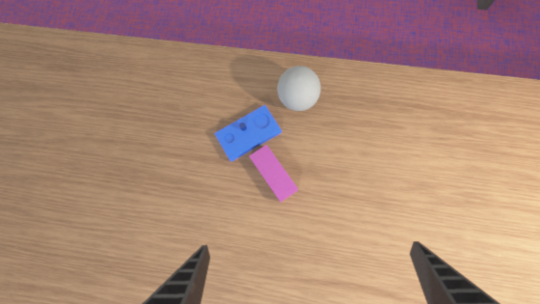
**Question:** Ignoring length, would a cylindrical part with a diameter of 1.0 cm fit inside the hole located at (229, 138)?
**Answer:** yep

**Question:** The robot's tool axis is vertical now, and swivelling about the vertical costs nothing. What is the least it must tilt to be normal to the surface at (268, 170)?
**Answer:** 1 degree

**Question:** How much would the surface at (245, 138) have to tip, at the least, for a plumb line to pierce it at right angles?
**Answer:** 0 degrees

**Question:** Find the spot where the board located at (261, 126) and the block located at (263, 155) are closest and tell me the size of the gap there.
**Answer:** 1.1 cm

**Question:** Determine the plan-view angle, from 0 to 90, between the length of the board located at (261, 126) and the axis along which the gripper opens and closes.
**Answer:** 30 degrees

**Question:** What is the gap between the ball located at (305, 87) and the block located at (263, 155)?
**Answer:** 6.6 cm

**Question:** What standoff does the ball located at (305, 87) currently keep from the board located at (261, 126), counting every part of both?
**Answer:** 2.5 cm

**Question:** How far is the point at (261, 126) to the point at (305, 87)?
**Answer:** 9.5 cm

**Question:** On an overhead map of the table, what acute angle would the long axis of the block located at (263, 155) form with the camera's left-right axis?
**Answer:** 56 degrees

